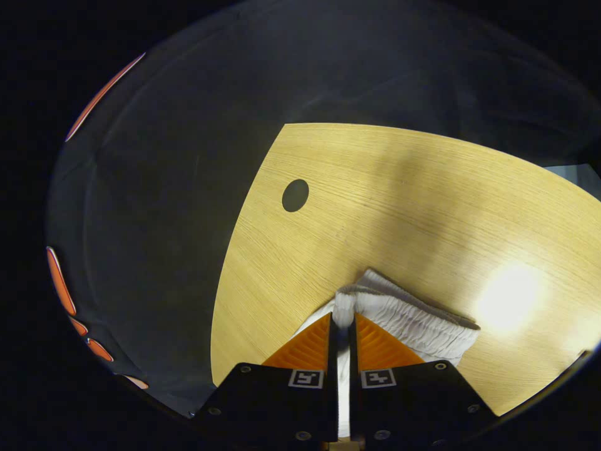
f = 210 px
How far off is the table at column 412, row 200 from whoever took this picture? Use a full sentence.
The distance from the camera to the table at column 412, row 200 comes out to 0.190 m.
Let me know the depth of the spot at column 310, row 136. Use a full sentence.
The z-distance from the camera to the spot at column 310, row 136 is 0.327 m.
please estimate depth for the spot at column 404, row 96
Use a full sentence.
From the lens, the spot at column 404, row 96 is about 0.335 m away.
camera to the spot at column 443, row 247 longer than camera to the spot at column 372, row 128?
no
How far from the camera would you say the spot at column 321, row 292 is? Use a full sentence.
From the viewpoint of this photo, the spot at column 321, row 292 is 0.245 m away.
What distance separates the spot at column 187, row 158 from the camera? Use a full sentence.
Along the camera's viewing axis, the spot at column 187, row 158 is 0.252 m out.
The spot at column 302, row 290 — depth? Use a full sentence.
The depth of the spot at column 302, row 290 is 0.267 m.
